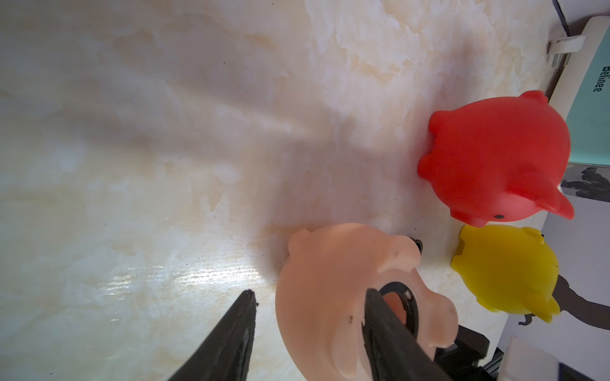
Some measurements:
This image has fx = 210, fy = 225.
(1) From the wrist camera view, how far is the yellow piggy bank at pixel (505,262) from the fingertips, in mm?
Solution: about 327 mm
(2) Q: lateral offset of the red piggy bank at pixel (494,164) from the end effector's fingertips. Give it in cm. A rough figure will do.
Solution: 16 cm right
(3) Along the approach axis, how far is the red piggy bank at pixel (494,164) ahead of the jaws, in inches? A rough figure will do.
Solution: about 4 in
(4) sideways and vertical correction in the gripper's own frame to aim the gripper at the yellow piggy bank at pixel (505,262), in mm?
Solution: 263 mm right; 129 mm down
